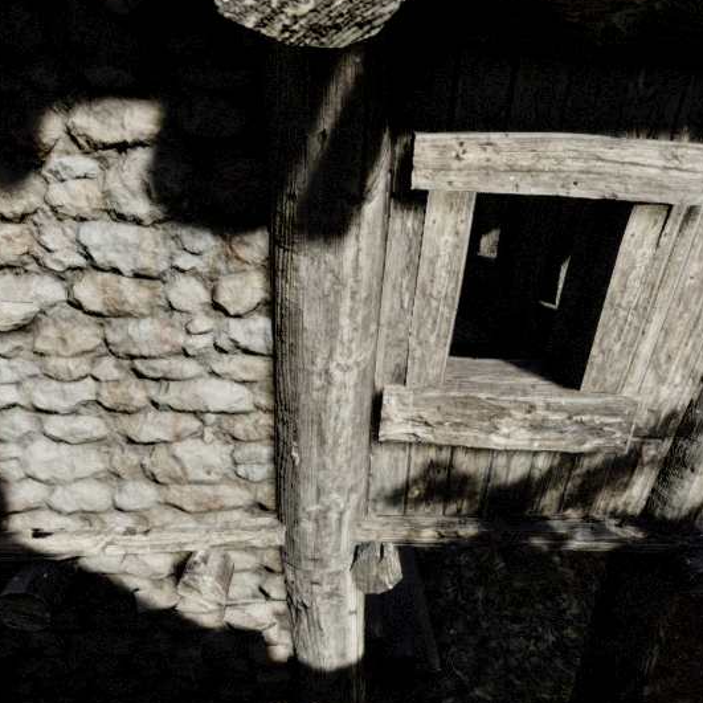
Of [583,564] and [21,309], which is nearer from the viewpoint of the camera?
[21,309]

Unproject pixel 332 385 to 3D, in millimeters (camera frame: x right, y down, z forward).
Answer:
(-93, 166, 2028)

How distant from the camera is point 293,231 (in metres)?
1.78

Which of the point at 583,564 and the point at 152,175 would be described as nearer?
the point at 152,175

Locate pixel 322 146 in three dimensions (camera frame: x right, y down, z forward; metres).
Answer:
(-0.11, -0.78, 1.62)

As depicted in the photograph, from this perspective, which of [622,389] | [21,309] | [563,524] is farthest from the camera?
[563,524]

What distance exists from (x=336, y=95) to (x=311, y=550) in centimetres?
225

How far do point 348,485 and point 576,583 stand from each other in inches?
234

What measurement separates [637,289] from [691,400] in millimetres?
799

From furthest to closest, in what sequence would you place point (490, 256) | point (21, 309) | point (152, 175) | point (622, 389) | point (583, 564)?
point (583, 564), point (490, 256), point (622, 389), point (21, 309), point (152, 175)

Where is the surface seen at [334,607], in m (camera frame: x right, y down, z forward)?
(-0.11, 1.60, 2.61)

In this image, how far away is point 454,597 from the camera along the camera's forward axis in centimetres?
652

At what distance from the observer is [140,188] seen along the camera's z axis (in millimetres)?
1820

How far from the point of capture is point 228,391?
2181mm

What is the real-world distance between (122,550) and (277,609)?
3.52ft

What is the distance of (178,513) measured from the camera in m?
2.45

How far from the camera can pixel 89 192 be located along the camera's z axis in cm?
182

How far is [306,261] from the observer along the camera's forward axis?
1801mm

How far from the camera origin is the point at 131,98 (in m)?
1.69

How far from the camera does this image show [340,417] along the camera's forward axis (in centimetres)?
212

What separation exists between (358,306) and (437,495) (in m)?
1.40

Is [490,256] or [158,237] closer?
[158,237]

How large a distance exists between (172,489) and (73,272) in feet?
4.21
